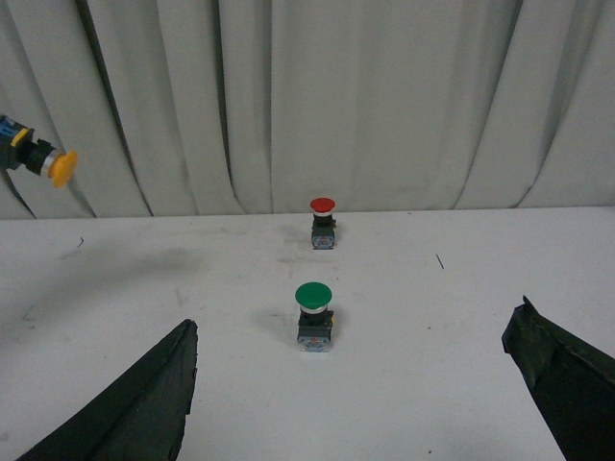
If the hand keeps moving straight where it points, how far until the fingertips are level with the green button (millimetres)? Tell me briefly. Approx. 235 millimeters.
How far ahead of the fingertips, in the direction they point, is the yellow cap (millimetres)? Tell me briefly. 254 millimeters ahead.
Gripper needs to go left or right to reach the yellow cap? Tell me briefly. Looks like left.
